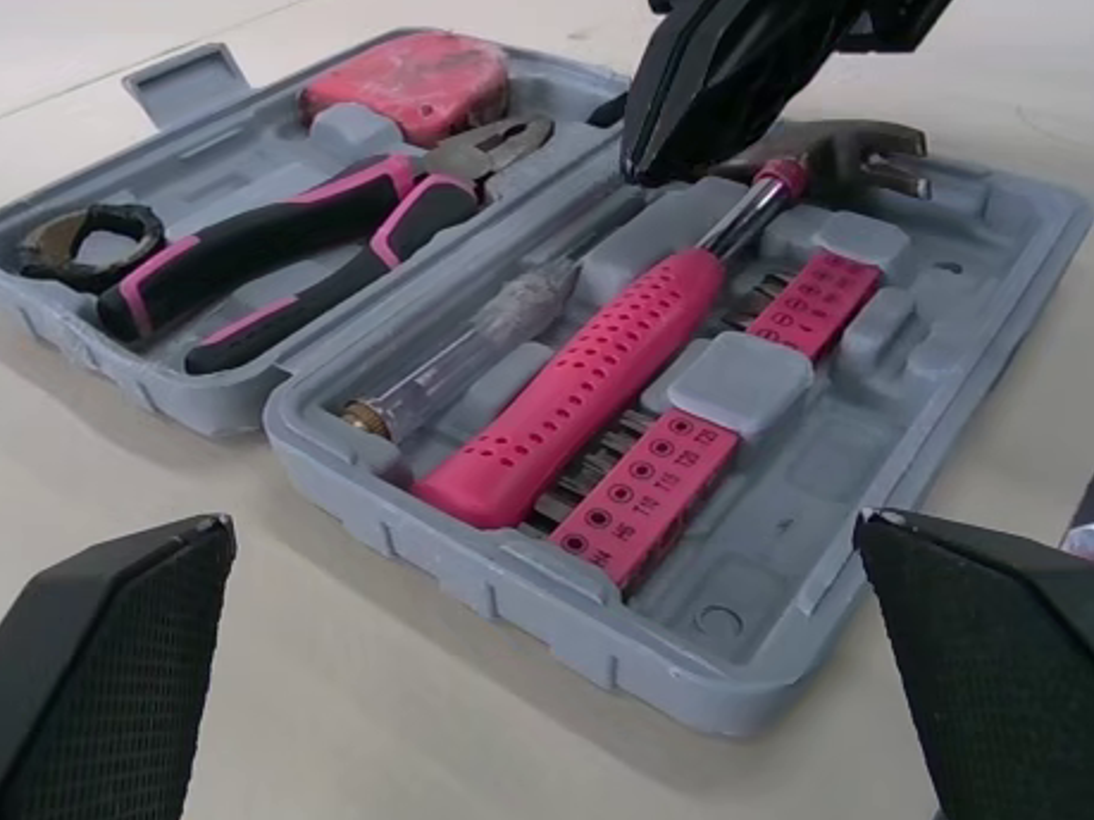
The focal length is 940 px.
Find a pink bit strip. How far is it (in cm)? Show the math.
Position in the image: (670, 480)
Edges: (617, 463), (682, 523)
Size in pixels = sqrt((682 - 617)^2 + (523 - 463)^2) = 88 px
Actual size ≈ 1.7 cm
Distance from the camera = focal length * actual size / size in pixels = 940 * 1.7 / 88 = 18.2 cm
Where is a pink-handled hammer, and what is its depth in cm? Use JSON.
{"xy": [599, 368], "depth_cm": 19.8}
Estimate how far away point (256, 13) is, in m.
0.448
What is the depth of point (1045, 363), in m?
0.218
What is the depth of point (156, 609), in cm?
8.1
